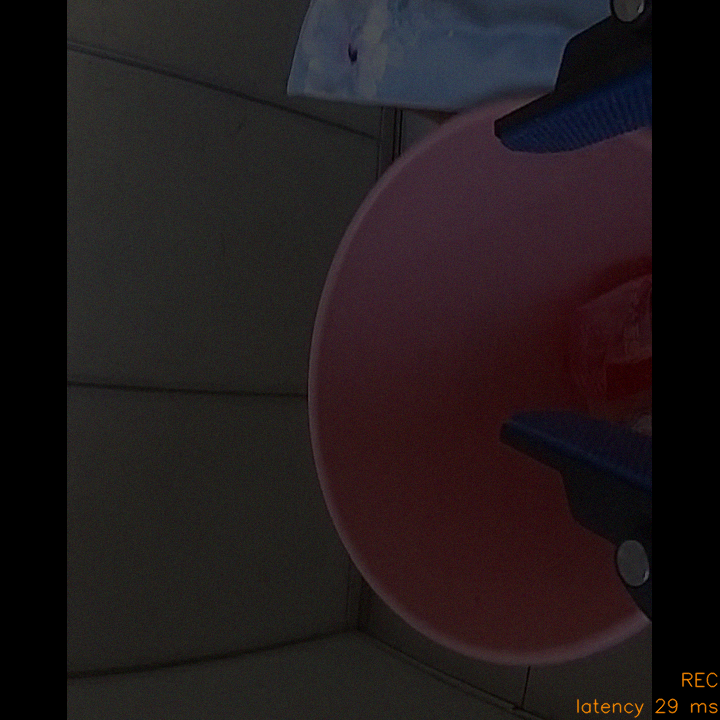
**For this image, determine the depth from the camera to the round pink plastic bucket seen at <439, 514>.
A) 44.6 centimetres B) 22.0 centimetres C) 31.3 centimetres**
C) 31.3 centimetres

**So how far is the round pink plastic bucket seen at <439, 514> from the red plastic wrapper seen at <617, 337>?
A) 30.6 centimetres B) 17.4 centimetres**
B) 17.4 centimetres

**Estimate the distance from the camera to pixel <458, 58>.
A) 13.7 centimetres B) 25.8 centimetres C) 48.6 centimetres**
B) 25.8 centimetres

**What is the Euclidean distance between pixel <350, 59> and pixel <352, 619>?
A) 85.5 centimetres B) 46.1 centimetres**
A) 85.5 centimetres

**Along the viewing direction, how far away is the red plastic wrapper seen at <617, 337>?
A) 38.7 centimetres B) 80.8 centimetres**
A) 38.7 centimetres

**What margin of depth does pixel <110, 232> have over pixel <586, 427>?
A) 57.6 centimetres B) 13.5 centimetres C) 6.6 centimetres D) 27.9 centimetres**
A) 57.6 centimetres

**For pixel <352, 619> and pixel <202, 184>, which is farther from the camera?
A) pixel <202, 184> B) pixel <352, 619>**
B) pixel <352, 619>

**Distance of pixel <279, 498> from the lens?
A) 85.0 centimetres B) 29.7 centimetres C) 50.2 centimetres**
A) 85.0 centimetres

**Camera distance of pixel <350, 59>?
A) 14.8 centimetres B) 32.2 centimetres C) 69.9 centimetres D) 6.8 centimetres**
B) 32.2 centimetres

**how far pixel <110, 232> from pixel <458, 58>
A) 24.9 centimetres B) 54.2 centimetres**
B) 54.2 centimetres

